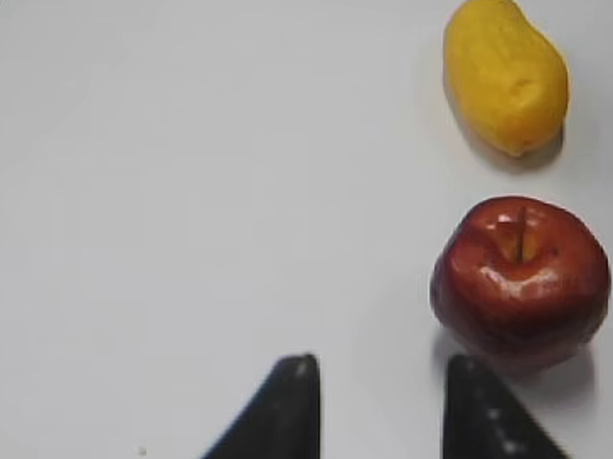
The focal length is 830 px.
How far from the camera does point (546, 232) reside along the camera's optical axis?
1.080ft

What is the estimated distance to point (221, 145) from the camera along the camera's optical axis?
456 millimetres

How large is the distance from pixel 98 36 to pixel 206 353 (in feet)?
0.786

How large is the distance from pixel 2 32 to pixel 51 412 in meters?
0.265

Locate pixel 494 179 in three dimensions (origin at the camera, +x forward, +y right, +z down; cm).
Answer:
(43.4, 10.0, -2.7)

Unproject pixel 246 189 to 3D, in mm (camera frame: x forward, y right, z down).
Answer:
(436, -31, -21)

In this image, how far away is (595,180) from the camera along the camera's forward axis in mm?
431

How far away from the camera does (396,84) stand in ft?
1.575

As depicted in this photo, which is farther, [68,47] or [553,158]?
[68,47]

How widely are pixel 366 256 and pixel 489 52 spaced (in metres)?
0.129

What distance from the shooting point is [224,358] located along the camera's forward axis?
37.7 cm

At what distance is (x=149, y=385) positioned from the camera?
1.219 feet

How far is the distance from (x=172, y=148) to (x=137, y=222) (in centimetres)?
5.2

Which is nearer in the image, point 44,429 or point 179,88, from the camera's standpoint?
point 44,429

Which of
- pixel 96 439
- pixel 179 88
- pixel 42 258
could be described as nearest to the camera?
pixel 96 439

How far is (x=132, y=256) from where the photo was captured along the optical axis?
0.414m

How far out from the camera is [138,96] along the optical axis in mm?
483

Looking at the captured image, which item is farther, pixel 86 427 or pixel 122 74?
pixel 122 74

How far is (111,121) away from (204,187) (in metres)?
0.076

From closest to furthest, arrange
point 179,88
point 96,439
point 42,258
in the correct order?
point 96,439, point 42,258, point 179,88

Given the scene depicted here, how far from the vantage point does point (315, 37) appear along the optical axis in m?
0.509

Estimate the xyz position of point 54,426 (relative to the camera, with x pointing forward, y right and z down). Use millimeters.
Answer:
(363, -105, 83)

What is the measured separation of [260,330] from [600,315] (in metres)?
0.151
